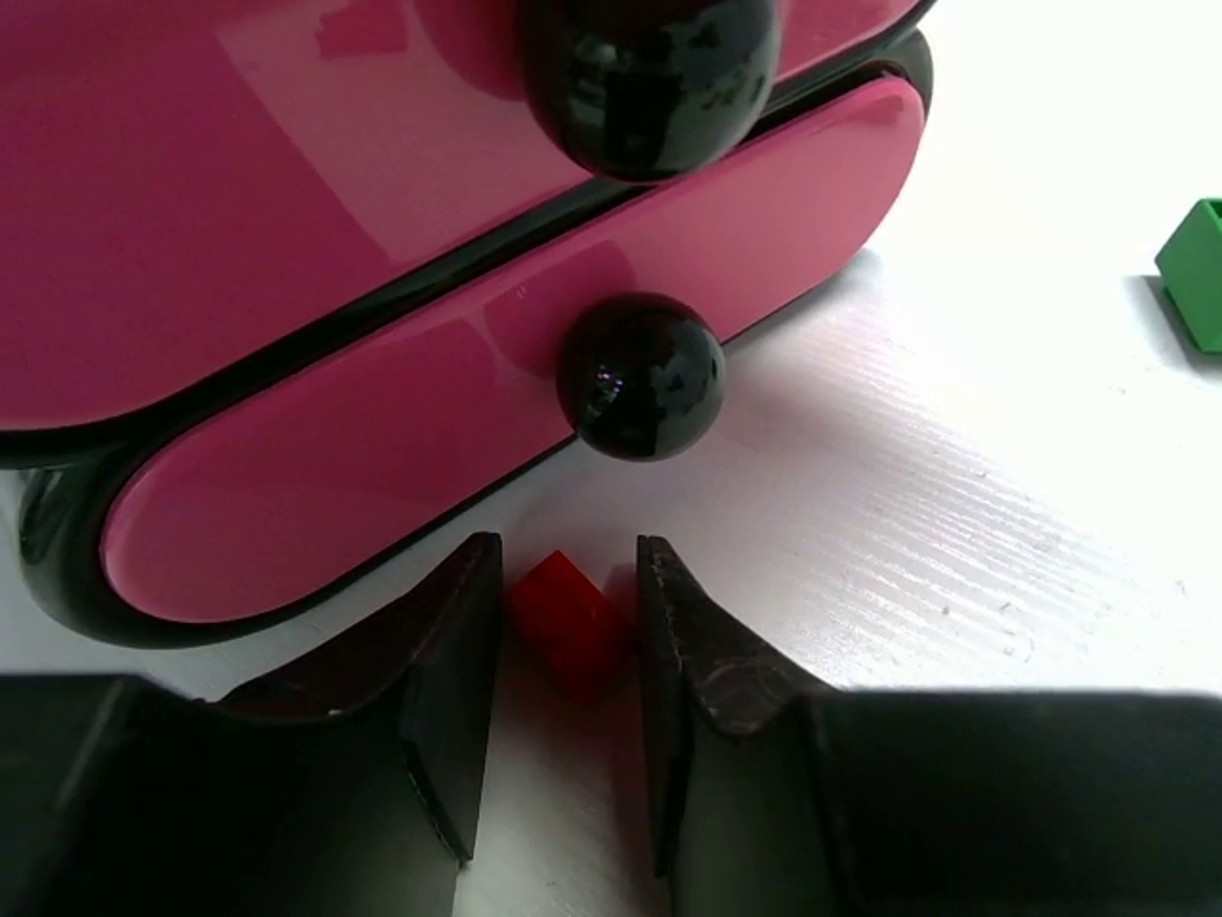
1. Scanning the image from right to left, is the round black knob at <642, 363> passed before the small dark green lego at <1190, 258>?
no
2. Which horizontal direction in the camera image points from the small dark green lego at <1190, 258> toward the round black knob: right or left?
left
